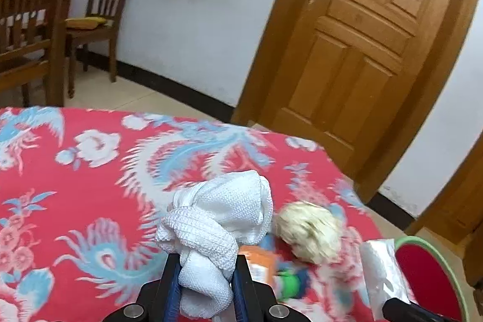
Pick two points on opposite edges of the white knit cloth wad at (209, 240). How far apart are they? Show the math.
Physical span ≈ 7.0 cm
Endpoints: (188, 317), (228, 173)
Span in the image = √((228 - 188)² + (317 - 173)²) = 149 px
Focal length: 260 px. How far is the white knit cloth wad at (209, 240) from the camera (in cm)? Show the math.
Distance from the camera = focal length × physical span / span in the image = 260 × 7.0 / 149 = 12.2 cm
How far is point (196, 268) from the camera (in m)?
0.106
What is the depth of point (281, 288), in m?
0.198
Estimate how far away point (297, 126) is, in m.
1.564
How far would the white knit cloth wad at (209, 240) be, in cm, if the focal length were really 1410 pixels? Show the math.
Distance from the camera = focal length × physical span / span in the image = 1410 × 7.0 / 149 = 66.2 cm
